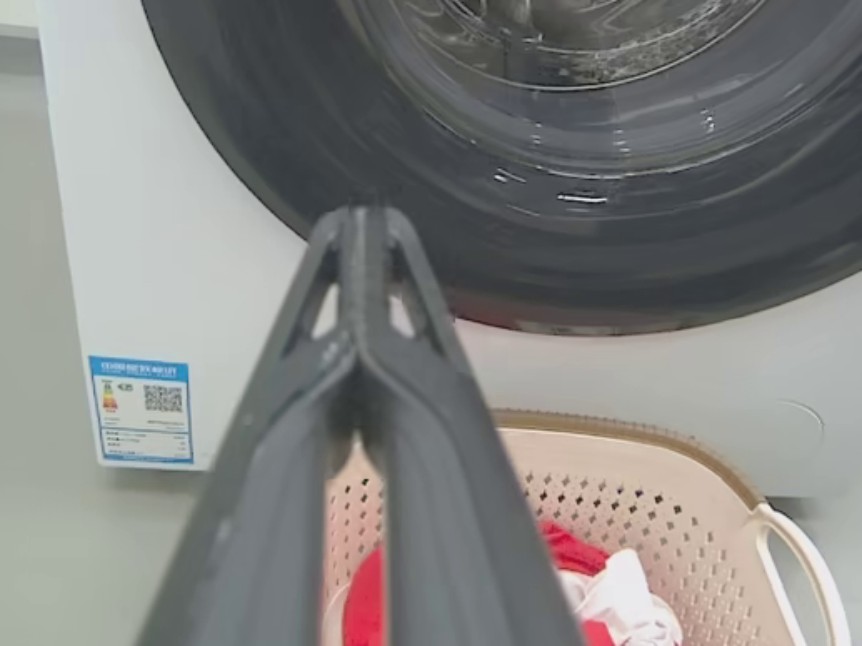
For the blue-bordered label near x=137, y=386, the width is 6.7 centimetres.
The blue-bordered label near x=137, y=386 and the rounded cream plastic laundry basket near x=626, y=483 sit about 33.2 centimetres from each other.
